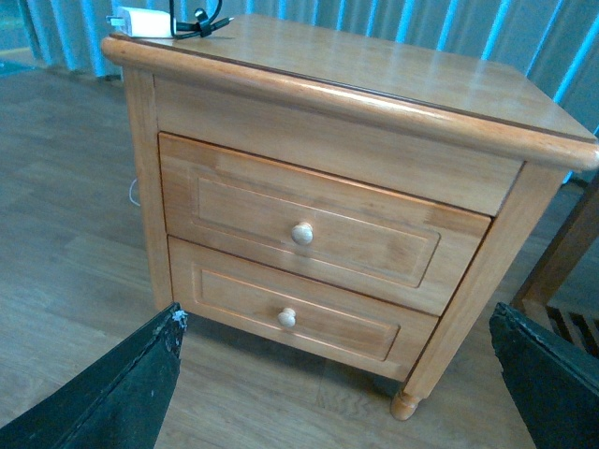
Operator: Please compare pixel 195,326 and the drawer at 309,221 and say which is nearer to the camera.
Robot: The drawer at 309,221
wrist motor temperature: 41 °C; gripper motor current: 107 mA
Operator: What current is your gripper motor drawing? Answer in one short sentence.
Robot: My gripper motor is drawing 107 mA.
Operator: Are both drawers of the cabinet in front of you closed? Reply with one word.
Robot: Yes
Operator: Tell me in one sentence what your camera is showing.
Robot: My camera shows a wooden cabinet with two round-knobbed drawers on a wood-look floor, with a white object and a black cable on its top and dark gripper fingers at the lower edges of the view.
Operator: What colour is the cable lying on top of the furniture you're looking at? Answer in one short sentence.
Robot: The cable is black.
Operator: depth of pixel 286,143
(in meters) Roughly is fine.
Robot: 0.38 m
